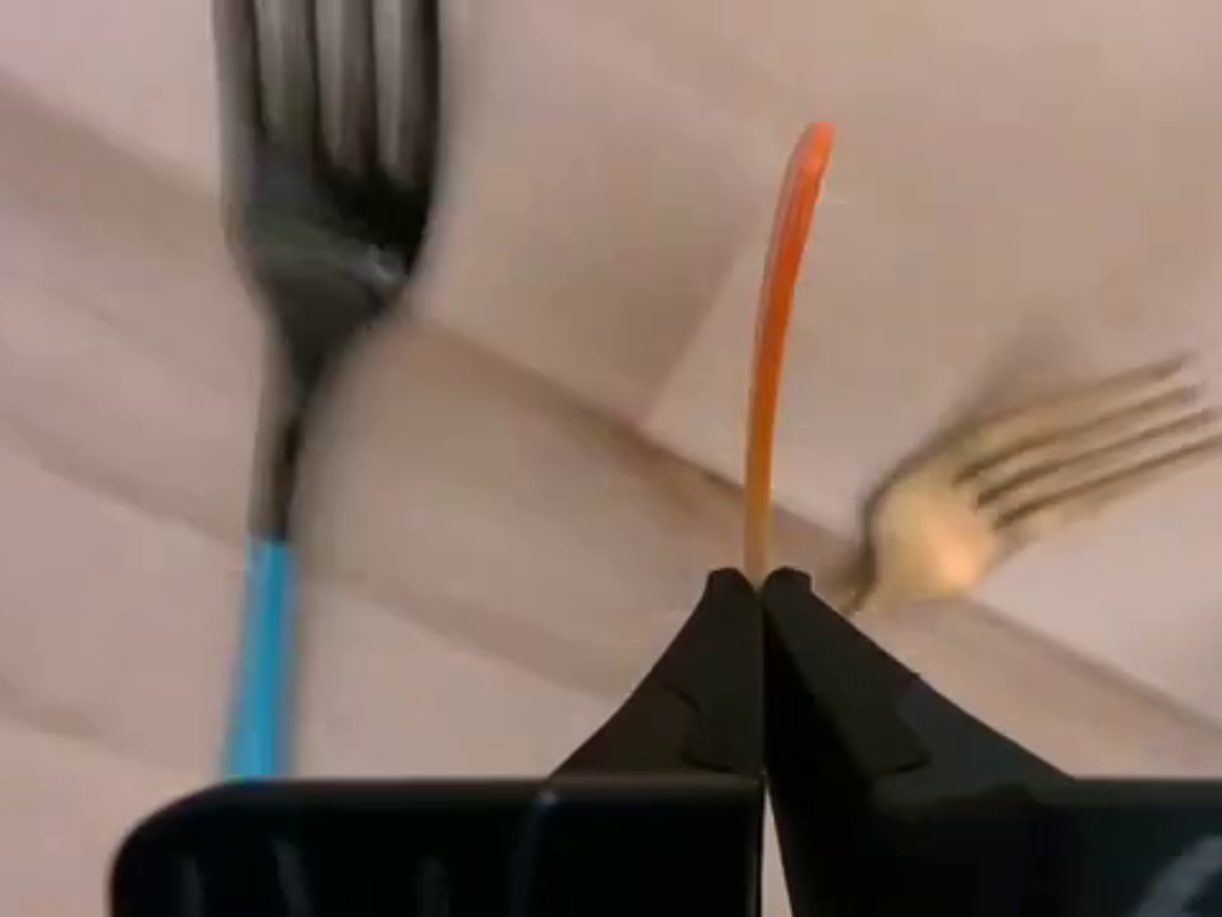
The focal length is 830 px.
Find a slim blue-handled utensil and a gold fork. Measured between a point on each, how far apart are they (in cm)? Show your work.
Slim blue-handled utensil: pixel (327, 62), depth ≈ 10.0 cm
Gold fork: pixel (1045, 462), depth ≈ 12.2 cm
Gap in the image plane ≈ 10.8 cm
Depth gap = 12.2 − 10.0 = 2.2 cm
Total distance = √(gap in the image plane² + depth gap²) = √(10.8² + 2.2²) = 11.0 cm
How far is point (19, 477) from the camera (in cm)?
11.6
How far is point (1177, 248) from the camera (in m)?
0.112
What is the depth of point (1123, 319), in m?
0.115
